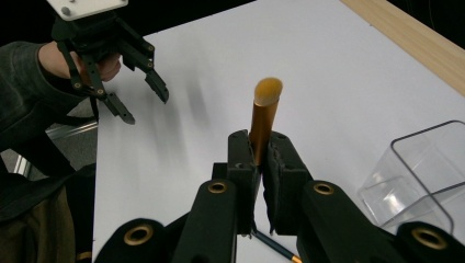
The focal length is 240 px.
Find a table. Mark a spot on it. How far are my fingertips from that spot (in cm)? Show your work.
Where the fingertips would meet: at (251, 145), depth: about 11.2 cm
Table: at (148, 106), depth: about 40.0 cm
Ahead = object depth - fingertip depth = 40.0 - 11.2 = 28.8 cm
Right of the fingertips: about -14.9 cm
Down from the fingertips: about -4.8 cm
Straight-line distance = sqrt(ahead^2 + right^2 + down^2) = sqrt(28.8^2 + (-14.9)^2 + (-4.8)^2) = 32.8 cm
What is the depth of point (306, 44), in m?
0.422
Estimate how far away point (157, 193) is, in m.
0.306
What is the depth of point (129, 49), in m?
0.287
